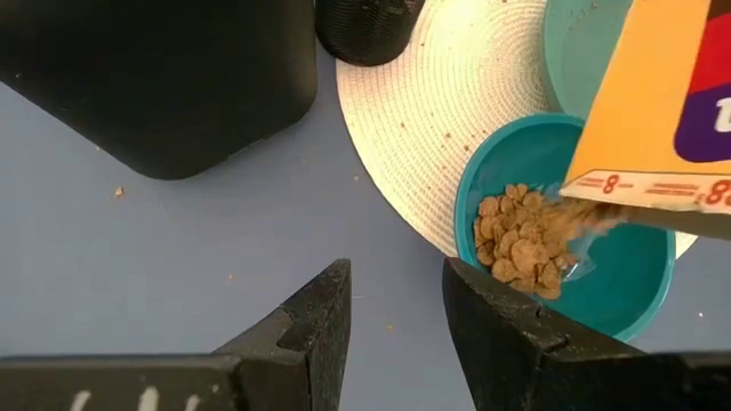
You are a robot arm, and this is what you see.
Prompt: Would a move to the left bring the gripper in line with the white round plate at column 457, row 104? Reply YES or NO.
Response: NO

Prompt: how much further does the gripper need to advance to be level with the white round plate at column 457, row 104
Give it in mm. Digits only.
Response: 234

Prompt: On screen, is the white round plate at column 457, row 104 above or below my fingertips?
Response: above

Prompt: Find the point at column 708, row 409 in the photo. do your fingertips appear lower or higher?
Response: higher

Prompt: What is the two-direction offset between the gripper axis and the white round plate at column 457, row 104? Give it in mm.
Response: right 65; up 32

